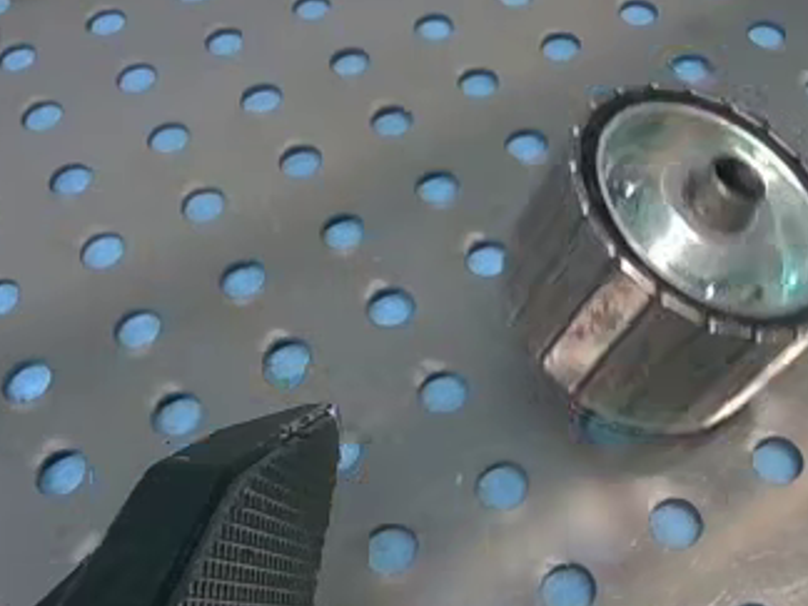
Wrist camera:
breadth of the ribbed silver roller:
1.6 inches.
